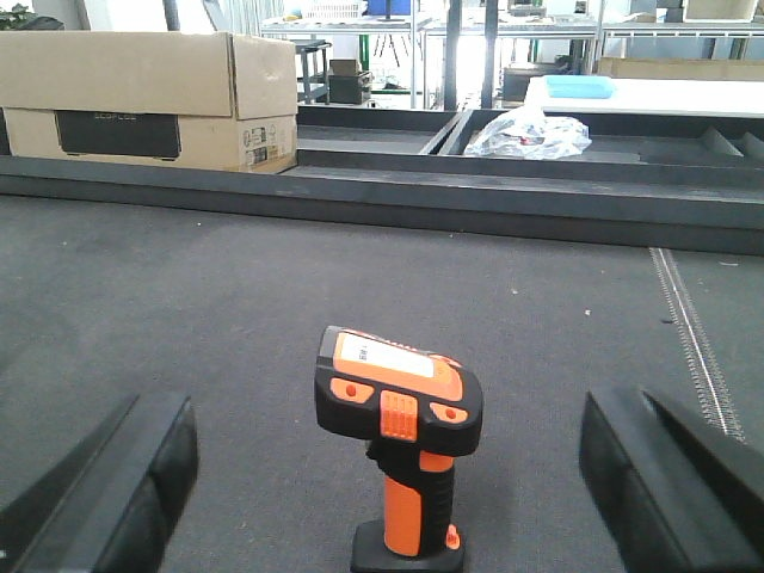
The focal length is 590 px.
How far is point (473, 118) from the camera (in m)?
1.840
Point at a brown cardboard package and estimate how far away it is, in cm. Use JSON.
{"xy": [147, 98], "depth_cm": 102.8}
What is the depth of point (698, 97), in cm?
202.7
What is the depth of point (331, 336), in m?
0.350
